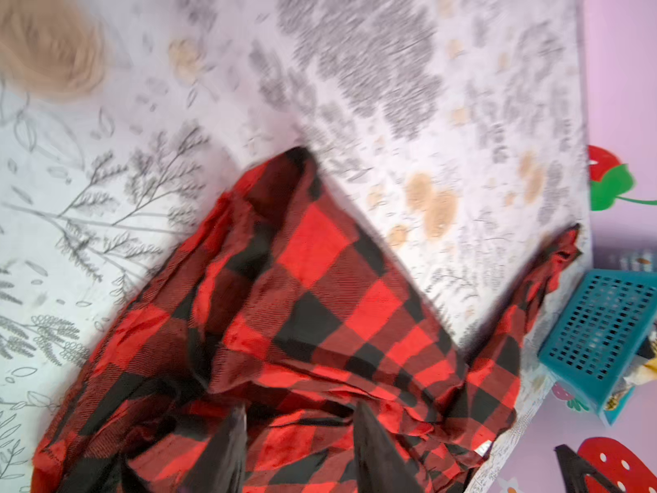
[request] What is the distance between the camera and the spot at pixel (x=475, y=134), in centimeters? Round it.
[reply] About 26 cm
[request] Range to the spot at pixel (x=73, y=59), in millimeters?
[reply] About 104 mm
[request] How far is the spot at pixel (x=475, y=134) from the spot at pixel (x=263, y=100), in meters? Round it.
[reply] About 0.20 m
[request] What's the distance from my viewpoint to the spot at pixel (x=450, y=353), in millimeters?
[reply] About 300 mm
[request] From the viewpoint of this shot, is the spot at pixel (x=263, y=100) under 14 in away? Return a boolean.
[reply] True
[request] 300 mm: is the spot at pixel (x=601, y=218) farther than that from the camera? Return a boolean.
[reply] True
